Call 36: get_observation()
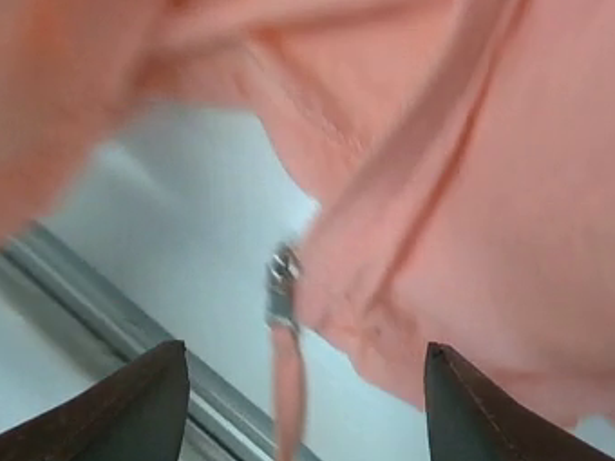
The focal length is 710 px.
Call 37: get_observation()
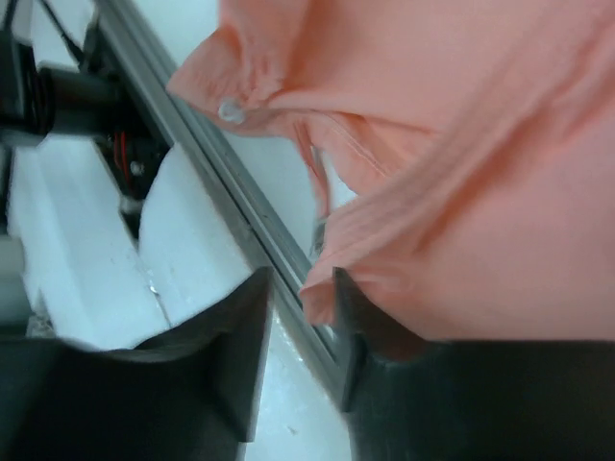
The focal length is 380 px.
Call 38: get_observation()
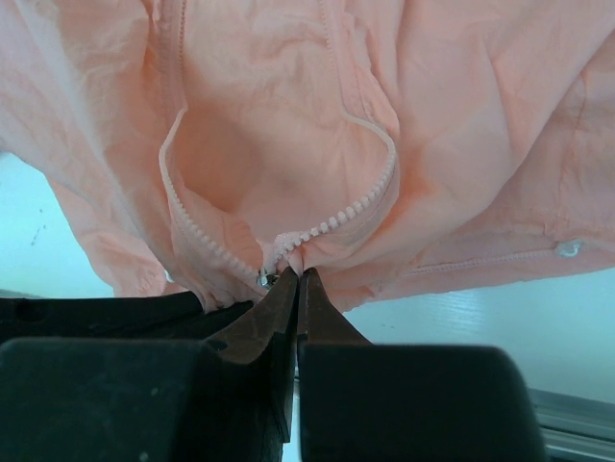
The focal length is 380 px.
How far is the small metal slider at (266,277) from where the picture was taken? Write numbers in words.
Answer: fourteen centimetres
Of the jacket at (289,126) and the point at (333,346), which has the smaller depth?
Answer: the point at (333,346)
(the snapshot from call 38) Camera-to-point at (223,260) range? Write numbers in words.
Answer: fifteen centimetres
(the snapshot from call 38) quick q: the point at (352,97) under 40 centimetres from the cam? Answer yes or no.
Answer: yes
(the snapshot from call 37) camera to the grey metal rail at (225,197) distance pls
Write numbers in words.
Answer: twenty-eight centimetres
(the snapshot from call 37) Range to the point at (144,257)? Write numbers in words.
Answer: thirty-eight centimetres
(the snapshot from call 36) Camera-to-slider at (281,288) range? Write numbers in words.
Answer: twenty-four centimetres
